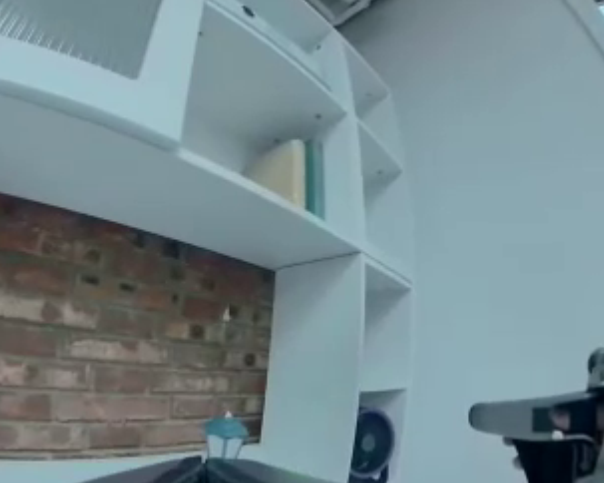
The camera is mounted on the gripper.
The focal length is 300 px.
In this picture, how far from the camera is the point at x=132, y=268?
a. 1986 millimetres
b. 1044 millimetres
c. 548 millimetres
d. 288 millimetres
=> c
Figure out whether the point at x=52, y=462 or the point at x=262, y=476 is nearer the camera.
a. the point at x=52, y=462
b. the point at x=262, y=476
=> b
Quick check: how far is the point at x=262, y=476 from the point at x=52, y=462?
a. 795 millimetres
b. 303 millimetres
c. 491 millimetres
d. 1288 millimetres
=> c
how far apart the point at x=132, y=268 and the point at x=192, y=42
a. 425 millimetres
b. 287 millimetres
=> a
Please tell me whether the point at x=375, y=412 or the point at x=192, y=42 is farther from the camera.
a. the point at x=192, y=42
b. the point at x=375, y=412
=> b
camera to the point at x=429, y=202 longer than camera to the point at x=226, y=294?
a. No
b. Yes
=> b
